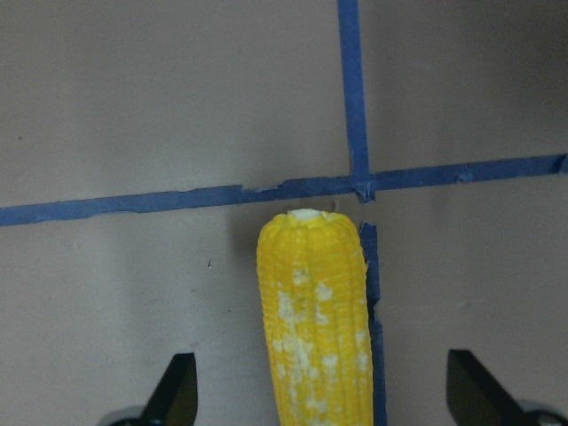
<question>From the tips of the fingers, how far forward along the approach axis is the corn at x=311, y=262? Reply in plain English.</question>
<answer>It's 13mm.</answer>
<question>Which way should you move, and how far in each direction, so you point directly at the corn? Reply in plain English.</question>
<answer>It needs 2mm left and 37mm up.</answer>
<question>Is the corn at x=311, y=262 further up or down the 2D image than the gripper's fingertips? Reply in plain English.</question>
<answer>In the 2D image, the corn at x=311, y=262 appears further up.</answer>
